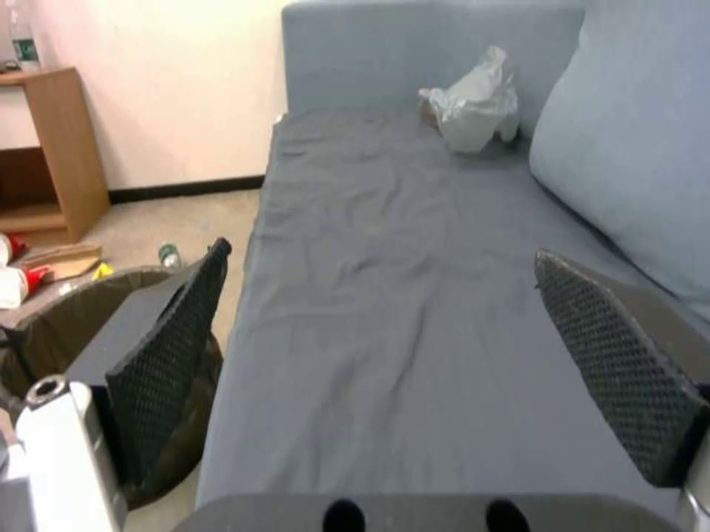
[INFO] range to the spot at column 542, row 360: 36 cm
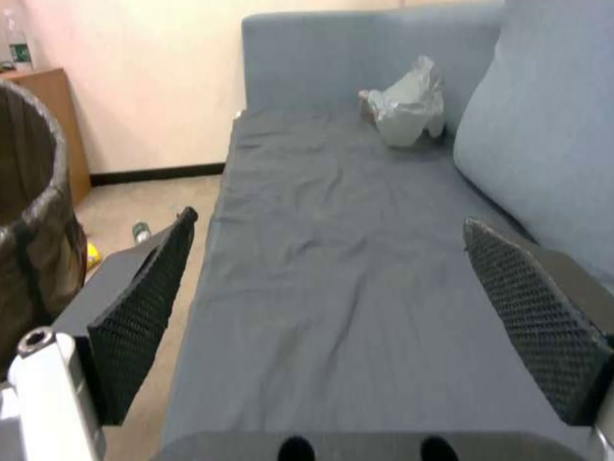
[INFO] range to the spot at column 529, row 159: 52 cm
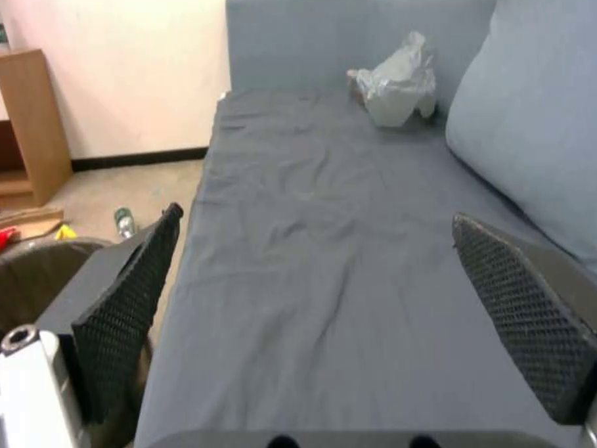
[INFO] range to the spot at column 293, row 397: 27 cm
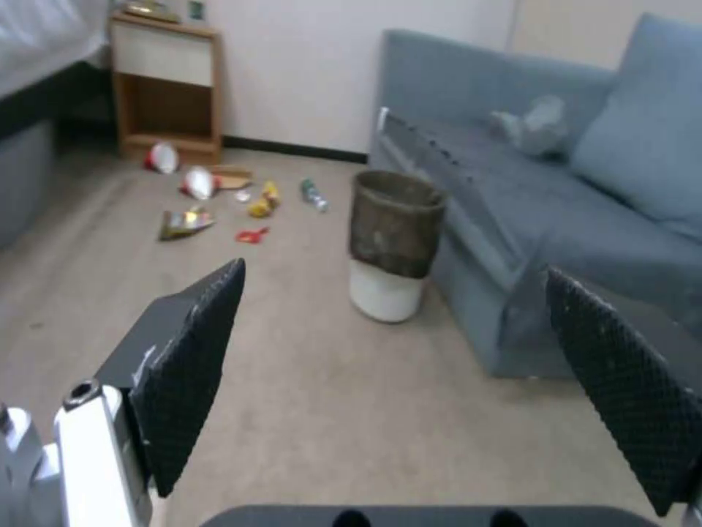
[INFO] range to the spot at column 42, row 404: 61 cm
